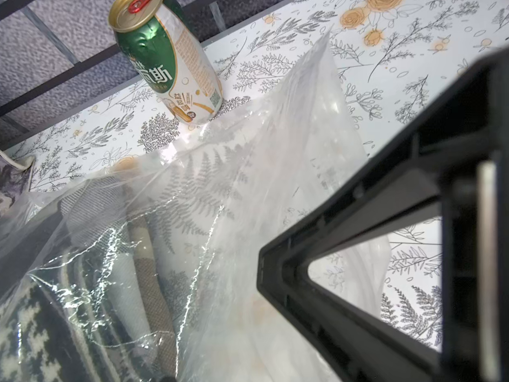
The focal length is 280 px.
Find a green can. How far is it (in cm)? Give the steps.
Position in the image: (157, 42)
Endpoints: (137, 70), (196, 39)
Size in the image = √((196 - 137)² + (70 - 39)²) = 67 px
Real size ≈ 6.1 cm
Distance = focal length · real size / size in the image = 280 · 6.1 / 67 = 25.5 cm
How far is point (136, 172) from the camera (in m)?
0.332
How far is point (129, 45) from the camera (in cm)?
23.3
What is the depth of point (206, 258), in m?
0.274
